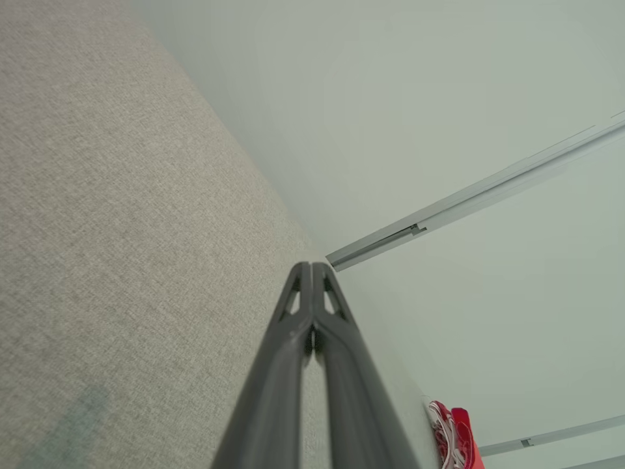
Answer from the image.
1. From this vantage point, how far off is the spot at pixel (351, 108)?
about 0.656 meters
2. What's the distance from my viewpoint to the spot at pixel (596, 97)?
about 0.596 meters
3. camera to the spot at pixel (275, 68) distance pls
about 0.632 meters
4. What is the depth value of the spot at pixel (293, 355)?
about 0.070 meters
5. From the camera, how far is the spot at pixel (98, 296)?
about 0.164 meters
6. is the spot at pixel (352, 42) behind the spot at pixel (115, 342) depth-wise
yes
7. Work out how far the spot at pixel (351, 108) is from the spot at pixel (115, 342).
about 0.612 meters
